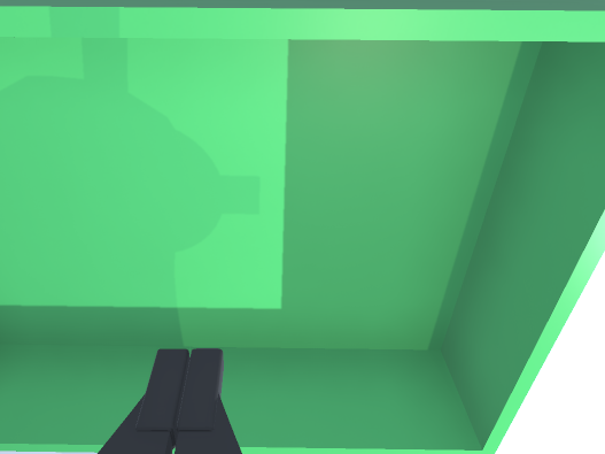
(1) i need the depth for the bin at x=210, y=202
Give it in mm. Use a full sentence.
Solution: The distance from the camera to the bin at x=210, y=202 is 195mm.
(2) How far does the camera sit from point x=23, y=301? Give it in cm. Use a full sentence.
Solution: From the lens, point x=23, y=301 is about 22.2cm away.
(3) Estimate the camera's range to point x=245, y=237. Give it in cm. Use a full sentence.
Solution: In this image, the depth of point x=245, y=237 is roughly 20.7cm.
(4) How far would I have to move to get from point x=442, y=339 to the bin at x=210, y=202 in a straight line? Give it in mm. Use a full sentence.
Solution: Point x=442, y=339 and the bin at x=210, y=202 are 159mm apart.
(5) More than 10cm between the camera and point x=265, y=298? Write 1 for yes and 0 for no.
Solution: 1
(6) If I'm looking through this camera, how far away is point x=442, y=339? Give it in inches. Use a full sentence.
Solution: Point x=442, y=339 appears at a camera distance of 10.0in.
